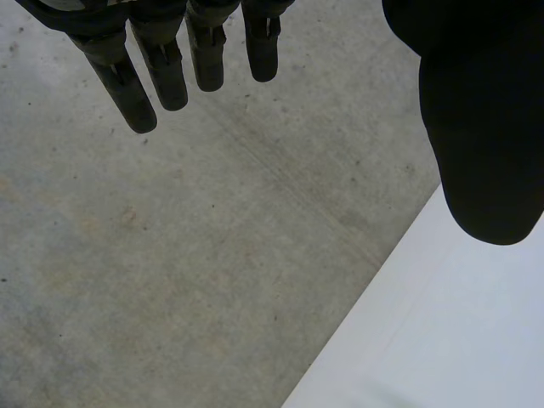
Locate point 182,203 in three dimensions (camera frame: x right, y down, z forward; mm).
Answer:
(-161, -6, 595)

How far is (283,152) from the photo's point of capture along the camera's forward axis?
66.0 cm

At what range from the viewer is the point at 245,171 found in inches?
24.98

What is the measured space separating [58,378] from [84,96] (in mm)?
471

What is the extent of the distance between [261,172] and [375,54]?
0.40 meters

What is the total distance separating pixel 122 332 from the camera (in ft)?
1.74

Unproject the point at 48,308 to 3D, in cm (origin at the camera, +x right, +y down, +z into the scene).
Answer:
(-35.1, 15.8, 51.6)

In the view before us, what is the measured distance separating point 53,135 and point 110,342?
363 millimetres

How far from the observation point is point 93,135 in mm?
587

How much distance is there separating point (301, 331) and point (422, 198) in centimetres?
37.7

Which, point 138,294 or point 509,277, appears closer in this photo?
point 509,277

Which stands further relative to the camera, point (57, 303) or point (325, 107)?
point (325, 107)

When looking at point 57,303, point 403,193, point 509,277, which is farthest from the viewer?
point 403,193

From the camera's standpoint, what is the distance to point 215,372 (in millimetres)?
548

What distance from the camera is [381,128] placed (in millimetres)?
722

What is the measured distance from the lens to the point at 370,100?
0.73 metres

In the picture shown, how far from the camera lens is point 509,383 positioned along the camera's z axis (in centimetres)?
26.7

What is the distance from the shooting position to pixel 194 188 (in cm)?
60.6

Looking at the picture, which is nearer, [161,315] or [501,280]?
[501,280]

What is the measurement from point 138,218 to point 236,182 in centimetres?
18.5

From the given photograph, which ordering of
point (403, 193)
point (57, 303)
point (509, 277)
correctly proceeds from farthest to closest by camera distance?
1. point (403, 193)
2. point (57, 303)
3. point (509, 277)

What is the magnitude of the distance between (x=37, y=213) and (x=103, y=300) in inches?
7.04

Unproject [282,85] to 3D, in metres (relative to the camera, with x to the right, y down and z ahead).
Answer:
(0.020, -0.253, 0.693)
